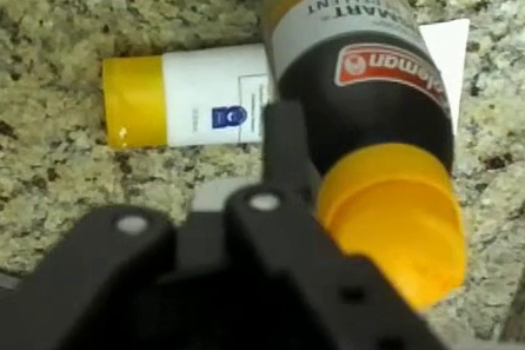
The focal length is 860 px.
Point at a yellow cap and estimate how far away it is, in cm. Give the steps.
Pixel: (387, 204)
Endpoints: (350, 153), (453, 288)
Size in pixels = sqrt((453 - 350)^2 + (288 - 153)^2) = 170 px
Physical size ≈ 3.7 cm
Depth = focal length * physical size / size in pixels = 860 * 3.7 / 170 = 18.7 cm
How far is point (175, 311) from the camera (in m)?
0.115
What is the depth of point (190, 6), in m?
0.376
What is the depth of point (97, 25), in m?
0.378
